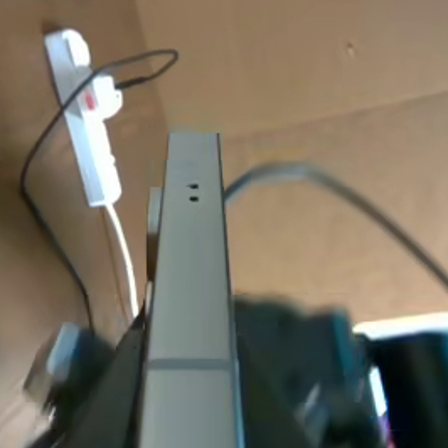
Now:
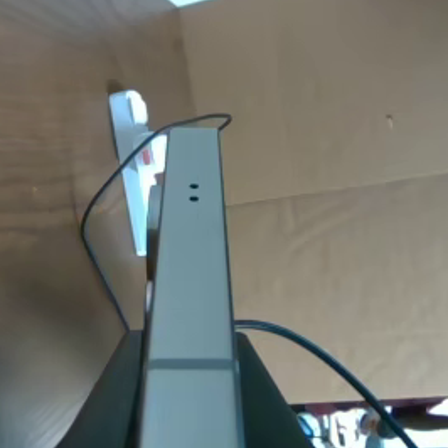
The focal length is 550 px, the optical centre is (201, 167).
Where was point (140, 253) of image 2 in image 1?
[93, 204]
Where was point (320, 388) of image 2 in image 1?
hidden
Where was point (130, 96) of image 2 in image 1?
[68, 36]
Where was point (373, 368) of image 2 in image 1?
[340, 298]
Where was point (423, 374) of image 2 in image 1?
[389, 302]
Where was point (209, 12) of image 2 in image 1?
out of view
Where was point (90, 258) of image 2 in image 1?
[34, 215]
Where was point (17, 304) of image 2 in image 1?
out of view
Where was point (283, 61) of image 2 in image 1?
out of view
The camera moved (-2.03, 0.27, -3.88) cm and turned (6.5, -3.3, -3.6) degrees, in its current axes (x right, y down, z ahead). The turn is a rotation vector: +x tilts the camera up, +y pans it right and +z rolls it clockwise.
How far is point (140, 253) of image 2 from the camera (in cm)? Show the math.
Match in image 1: (93, 204)
Lens distortion: small
With the camera's turn undone = (93, 204) rotated by (-6.5, 3.3, 3.6) degrees = (120, 261)
Parallax in x = 120 - 140 = -20 px
Pixels from centre = 120 - 201 = -81 px
Depth = (focal length * move right - pixels from centre * move ahead) / parallax = (550 * (-2.03) - (-81) * (-3.88)) / (-20) = (-1116.5 - 314.28) / (-20) = -1430.78 / (-20) = 71.5 cm
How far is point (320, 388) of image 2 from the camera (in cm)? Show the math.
Match in image 1: hidden, so can't triangulate
Estimated depth ~ 105.4 cm
